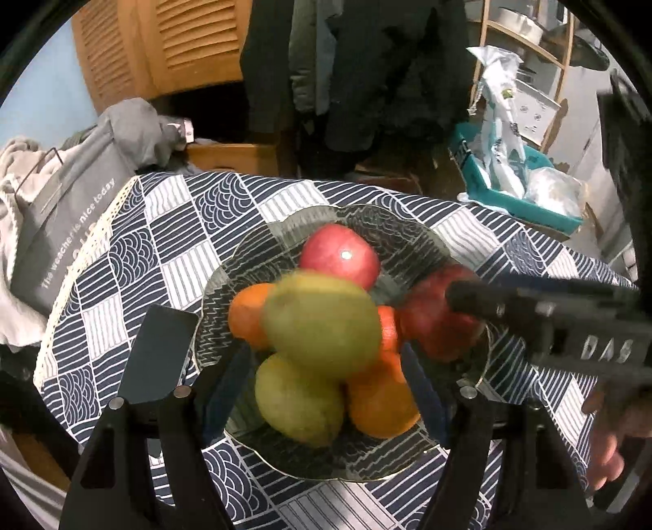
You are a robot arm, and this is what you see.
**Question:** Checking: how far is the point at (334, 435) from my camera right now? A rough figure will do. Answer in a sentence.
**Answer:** The point at (334, 435) appears at a camera distance of 15 centimeters.

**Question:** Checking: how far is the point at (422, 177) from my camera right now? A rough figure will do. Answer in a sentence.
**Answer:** The point at (422, 177) appears at a camera distance of 64 centimeters.

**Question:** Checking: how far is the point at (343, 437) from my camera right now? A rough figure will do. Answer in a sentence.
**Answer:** The point at (343, 437) appears at a camera distance of 17 centimeters.

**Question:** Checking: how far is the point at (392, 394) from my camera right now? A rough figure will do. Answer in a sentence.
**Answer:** The point at (392, 394) appears at a camera distance of 14 centimeters.

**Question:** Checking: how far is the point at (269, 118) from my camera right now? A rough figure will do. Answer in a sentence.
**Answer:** The point at (269, 118) appears at a camera distance of 45 centimeters.

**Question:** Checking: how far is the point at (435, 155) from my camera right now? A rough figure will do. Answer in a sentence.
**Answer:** The point at (435, 155) appears at a camera distance of 56 centimeters.

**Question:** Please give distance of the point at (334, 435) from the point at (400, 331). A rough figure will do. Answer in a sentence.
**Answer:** The estimated distance from the point at (400, 331) to the point at (334, 435) is 9 centimeters.

